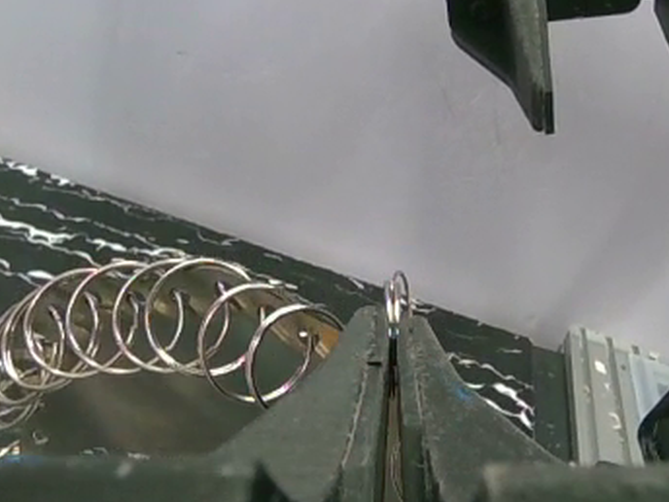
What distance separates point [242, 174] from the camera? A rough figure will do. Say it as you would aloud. Thirty inches
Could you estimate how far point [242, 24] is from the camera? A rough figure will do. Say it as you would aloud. Twenty-seven inches
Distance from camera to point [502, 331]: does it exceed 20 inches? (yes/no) Yes
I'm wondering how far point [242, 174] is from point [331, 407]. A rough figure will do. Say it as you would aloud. Twenty-six inches
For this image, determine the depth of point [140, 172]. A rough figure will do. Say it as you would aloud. Thirty-one inches
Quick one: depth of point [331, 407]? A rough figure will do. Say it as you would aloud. Four inches
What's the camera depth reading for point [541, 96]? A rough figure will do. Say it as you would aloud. Seven inches
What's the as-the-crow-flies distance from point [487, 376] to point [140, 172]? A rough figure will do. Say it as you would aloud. Fifteen inches
